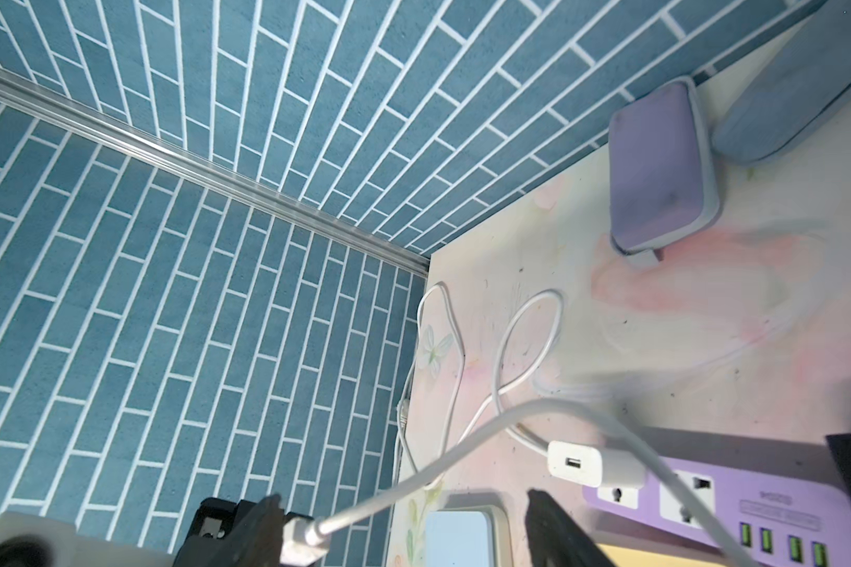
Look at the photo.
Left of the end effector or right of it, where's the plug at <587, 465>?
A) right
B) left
A) right
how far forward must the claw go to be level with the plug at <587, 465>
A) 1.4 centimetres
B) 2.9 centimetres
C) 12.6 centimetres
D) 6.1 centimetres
C) 12.6 centimetres
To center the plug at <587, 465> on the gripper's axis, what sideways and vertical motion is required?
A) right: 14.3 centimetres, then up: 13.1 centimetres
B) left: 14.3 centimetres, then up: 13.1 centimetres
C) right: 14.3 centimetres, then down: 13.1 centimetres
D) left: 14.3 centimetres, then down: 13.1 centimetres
C) right: 14.3 centimetres, then down: 13.1 centimetres
